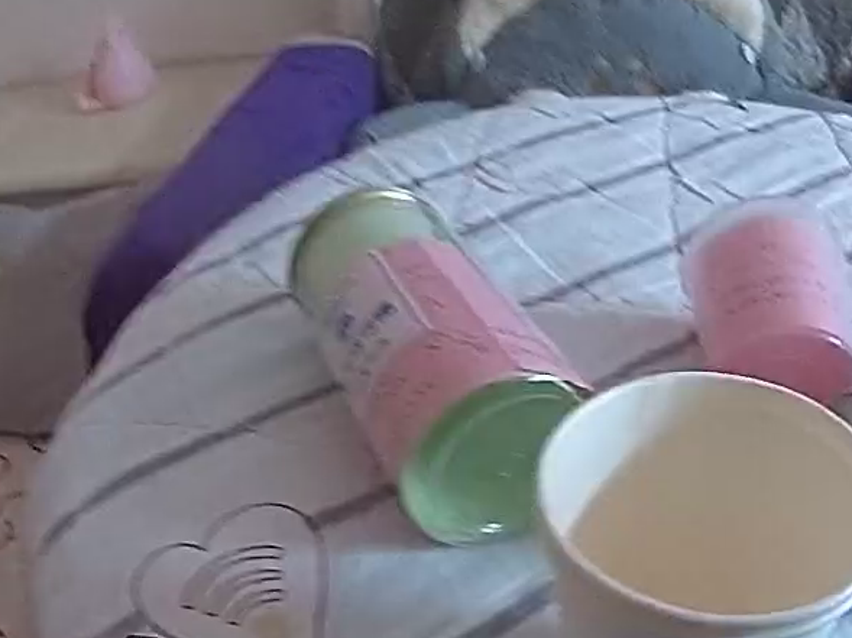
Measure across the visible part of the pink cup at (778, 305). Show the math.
True span ≈ 5.8 cm
Edges: (690, 317), (848, 296)
Span in the image = √((848 - 690)² + (317 - 296)²) = 159 px
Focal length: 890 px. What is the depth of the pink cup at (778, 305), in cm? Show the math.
Distance from the camera = focal length × true span / span in the image = 890 × 5.8 / 159 = 32.5 cm
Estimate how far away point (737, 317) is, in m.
0.30
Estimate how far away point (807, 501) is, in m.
0.19
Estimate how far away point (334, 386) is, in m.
0.34
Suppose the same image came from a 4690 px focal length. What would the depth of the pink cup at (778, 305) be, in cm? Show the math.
Distance from the camera = focal length × true span / span in the image = 4690 × 5.8 / 159 = 171.1 cm
